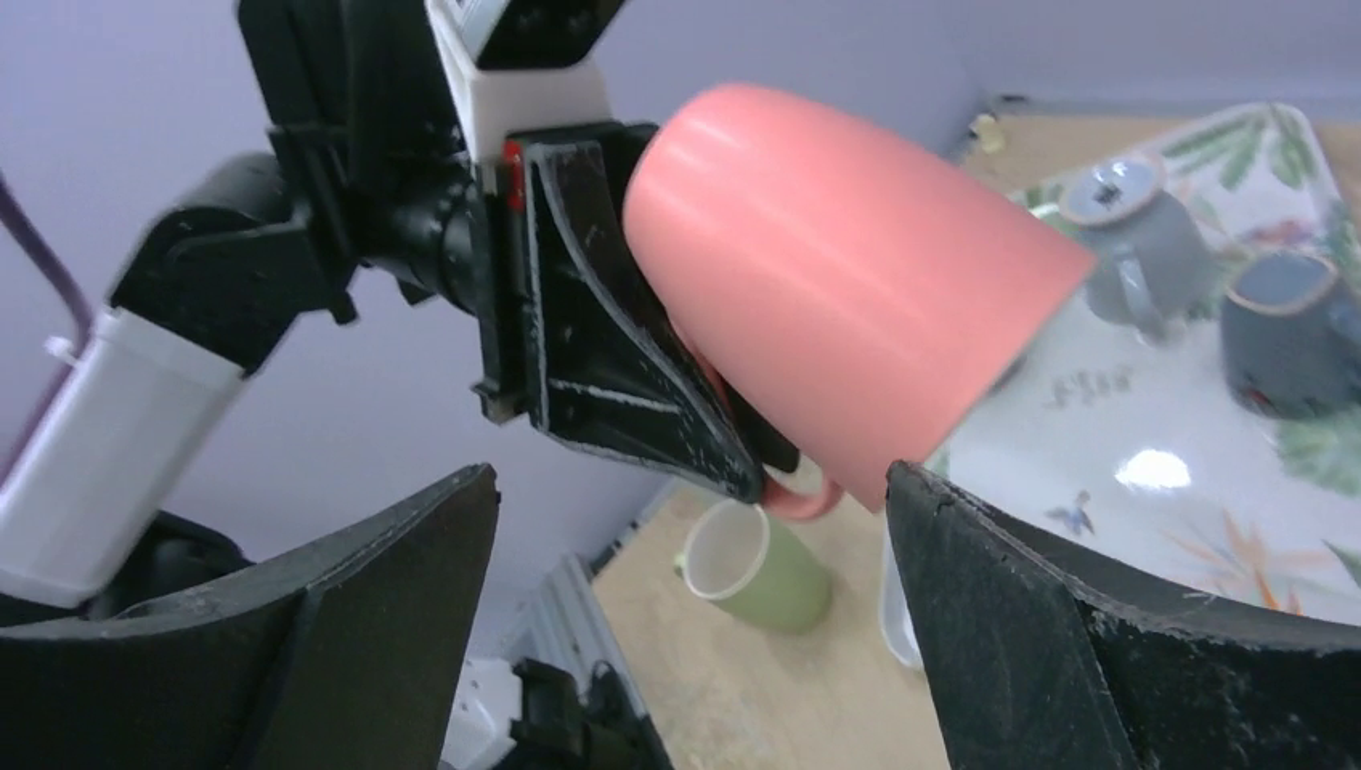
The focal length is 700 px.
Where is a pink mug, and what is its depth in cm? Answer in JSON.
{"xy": [862, 284], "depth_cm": 17.1}
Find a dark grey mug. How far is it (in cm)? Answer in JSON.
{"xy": [1292, 303], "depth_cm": 35.8}
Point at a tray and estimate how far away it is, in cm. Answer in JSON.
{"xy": [1113, 448], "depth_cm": 46.8}
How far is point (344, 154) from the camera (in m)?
0.262
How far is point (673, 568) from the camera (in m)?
0.711
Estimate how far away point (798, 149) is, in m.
0.184
